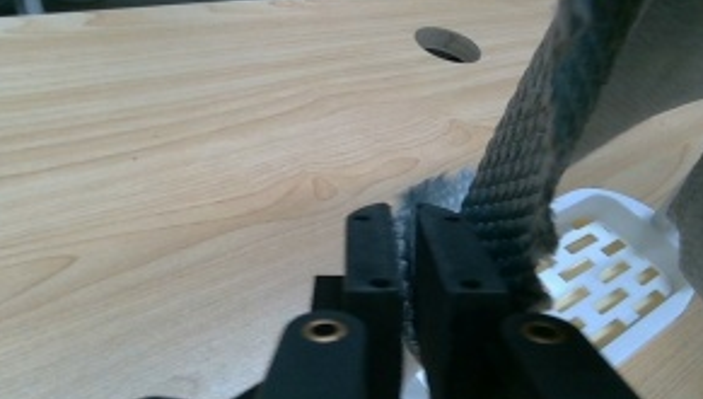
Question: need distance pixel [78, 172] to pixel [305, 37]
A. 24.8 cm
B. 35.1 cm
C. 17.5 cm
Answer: C. 17.5 cm

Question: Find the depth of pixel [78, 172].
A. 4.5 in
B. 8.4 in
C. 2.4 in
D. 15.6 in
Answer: B. 8.4 in

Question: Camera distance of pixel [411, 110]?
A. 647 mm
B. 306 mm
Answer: B. 306 mm

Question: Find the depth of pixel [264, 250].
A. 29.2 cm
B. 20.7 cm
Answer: B. 20.7 cm

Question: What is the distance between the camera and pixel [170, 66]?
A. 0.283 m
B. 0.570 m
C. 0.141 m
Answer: A. 0.283 m

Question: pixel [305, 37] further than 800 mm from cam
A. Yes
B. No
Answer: B. No

